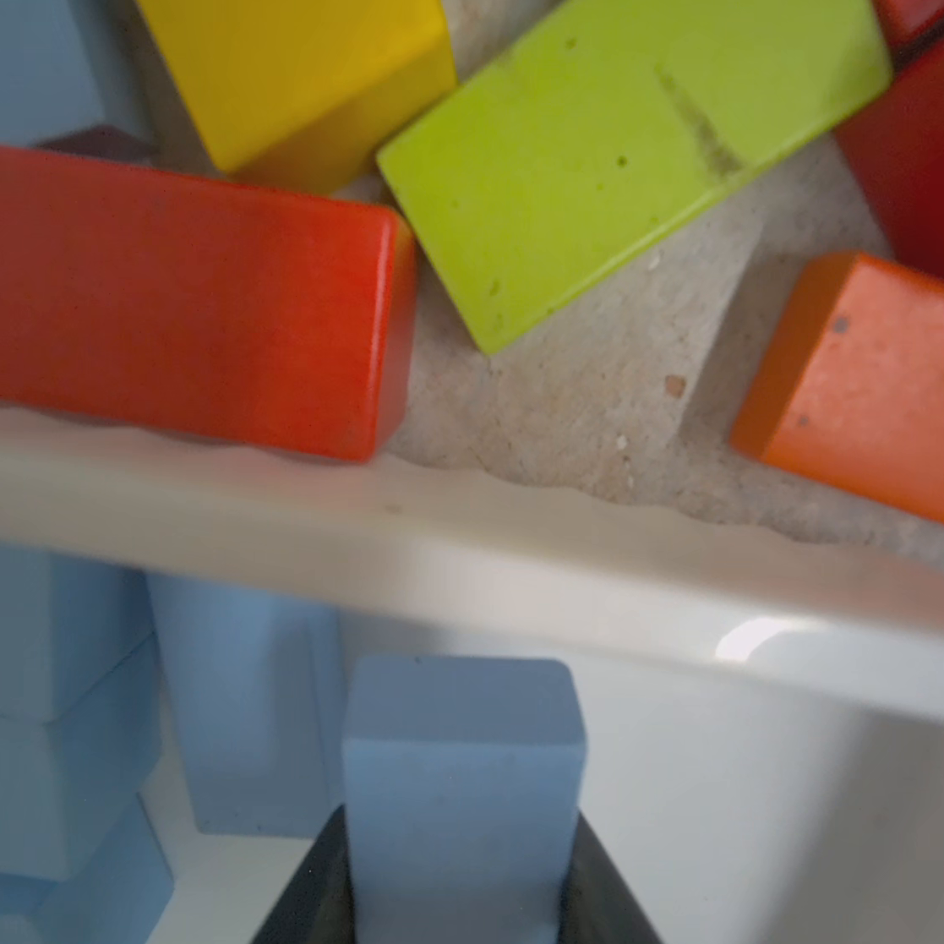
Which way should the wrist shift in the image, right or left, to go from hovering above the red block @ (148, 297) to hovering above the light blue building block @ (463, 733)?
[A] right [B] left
A
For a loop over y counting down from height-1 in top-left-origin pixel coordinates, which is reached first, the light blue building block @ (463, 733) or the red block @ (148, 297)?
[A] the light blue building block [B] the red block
A
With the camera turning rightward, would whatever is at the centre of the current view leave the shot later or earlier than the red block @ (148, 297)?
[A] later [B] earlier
A
